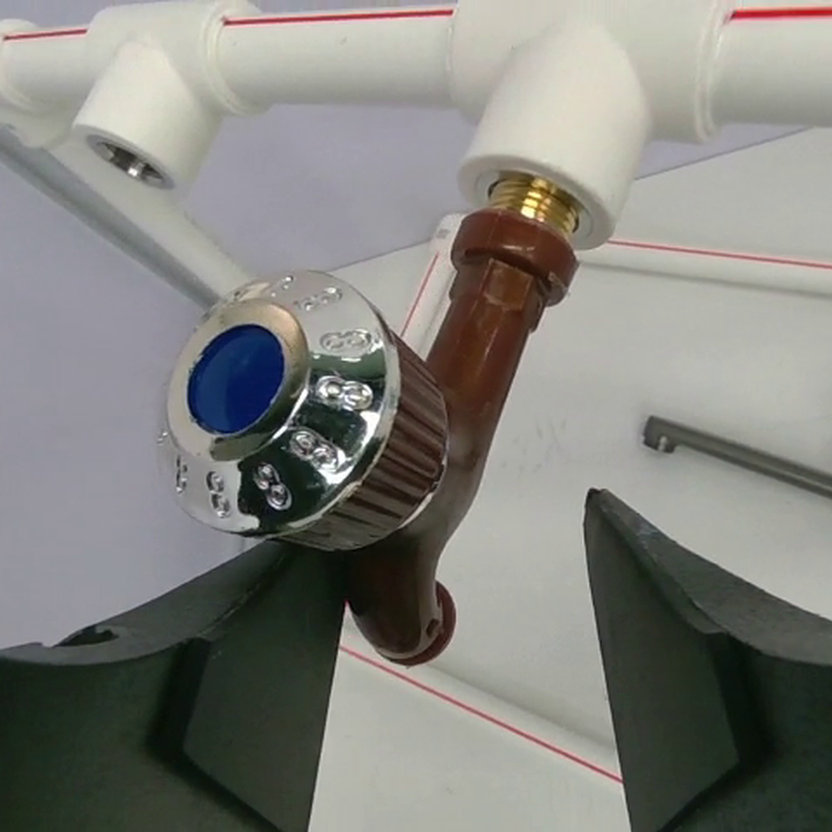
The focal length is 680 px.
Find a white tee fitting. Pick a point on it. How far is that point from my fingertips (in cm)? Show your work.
Where the fingertips would meet: pixel (470, 505), depth ≈ 14.9 cm
White tee fitting: pixel (567, 82), depth ≈ 14.3 cm
Ahead = object depth - fingertip depth = 14.3 - 14.9 = -0.6 cm
Right of the fingertips ≈ 2.1 cm
Down from the fingertips ≈ -9.0 cm
Distance = √(ahead² + right² + down²) = √((-0.6)² + 2.1² + (-9.0)²) = 9.3 cm
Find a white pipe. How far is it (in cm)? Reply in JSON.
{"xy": [378, 56], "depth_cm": 17.8}
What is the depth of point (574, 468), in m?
0.535
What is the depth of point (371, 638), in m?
0.144
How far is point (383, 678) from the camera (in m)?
0.528
